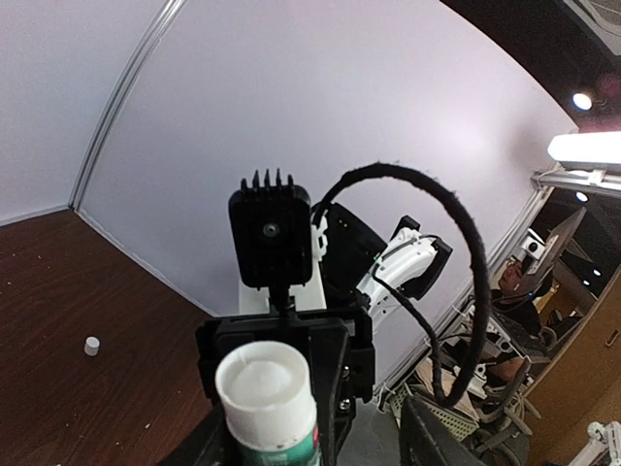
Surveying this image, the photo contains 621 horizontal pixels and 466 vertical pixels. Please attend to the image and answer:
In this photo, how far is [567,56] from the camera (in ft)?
5.658

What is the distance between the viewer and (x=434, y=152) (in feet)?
2.256

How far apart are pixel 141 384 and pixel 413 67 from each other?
2.729ft

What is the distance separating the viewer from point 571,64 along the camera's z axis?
5.760 ft

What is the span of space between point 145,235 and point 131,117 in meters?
0.311

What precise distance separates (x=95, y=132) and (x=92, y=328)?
52.6cm

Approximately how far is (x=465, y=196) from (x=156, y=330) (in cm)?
73.2

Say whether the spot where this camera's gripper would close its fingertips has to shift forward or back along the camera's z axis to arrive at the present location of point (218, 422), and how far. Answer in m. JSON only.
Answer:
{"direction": "back", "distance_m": 0.020}

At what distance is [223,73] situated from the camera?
67.5 cm

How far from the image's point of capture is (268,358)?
72 mm

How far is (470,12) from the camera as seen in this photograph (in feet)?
6.956

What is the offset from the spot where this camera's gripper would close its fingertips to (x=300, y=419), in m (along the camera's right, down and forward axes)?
(-0.005, -0.013, -0.026)

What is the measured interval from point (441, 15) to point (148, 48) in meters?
0.723

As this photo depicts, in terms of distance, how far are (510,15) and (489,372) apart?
2.528 meters

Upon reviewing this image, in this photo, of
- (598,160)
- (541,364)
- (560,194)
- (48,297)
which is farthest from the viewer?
(560,194)

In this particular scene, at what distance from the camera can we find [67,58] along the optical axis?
1.516ft

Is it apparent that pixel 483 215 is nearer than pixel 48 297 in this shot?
No

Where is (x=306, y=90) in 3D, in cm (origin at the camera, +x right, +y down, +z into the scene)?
(-2.9, -33.8, 67.7)

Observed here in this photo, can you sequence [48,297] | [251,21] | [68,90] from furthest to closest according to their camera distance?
[251,21], [68,90], [48,297]

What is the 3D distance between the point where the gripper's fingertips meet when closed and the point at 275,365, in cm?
3.6

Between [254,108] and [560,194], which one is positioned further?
[560,194]

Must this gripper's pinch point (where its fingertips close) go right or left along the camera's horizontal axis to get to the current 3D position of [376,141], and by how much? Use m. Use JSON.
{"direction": "right", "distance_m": 0.127}

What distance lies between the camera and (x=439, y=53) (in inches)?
24.96

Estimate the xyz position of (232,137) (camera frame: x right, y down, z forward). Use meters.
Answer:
(-0.199, -0.242, 0.708)

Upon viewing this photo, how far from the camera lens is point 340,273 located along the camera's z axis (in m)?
0.252

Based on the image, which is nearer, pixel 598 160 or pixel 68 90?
pixel 598 160

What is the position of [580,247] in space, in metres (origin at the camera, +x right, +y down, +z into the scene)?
(3.961, 0.066, 3.867)
